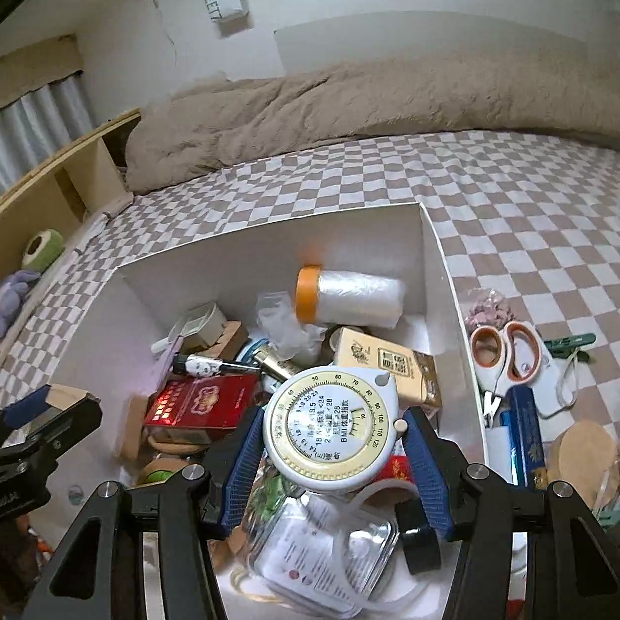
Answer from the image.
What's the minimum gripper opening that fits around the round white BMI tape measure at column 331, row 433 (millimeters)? roughly 49 mm
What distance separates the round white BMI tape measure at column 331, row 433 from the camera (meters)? roughly 0.109 m
